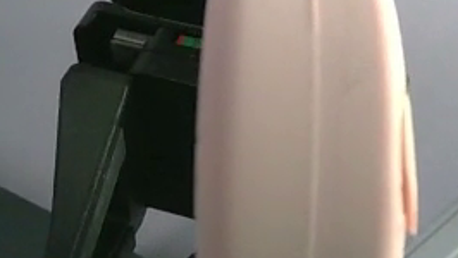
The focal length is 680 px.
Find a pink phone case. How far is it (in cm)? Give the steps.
Location: (303, 160)
Edges: (198, 130), (410, 130)
Size in the image = 410 - 198 = 212 px
Physical size ≈ 1.7 cm
Depth = focal length · physical size / size in the image = 680 · 1.7 / 212 = 5.5 cm
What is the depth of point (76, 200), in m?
0.17
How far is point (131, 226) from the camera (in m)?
0.21
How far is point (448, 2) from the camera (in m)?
0.70
